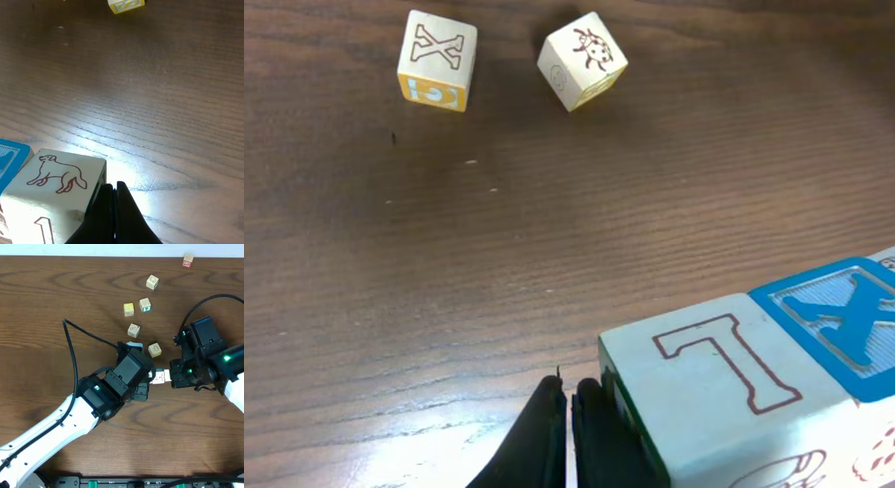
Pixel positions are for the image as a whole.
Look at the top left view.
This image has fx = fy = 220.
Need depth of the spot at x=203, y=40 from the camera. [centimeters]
21 cm
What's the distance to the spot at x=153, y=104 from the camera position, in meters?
0.23 m
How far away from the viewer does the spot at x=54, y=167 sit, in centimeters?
9 cm
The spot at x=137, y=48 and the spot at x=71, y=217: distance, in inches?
7 in
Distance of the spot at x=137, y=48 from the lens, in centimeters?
22 cm
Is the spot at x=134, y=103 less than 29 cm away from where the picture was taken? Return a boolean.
true
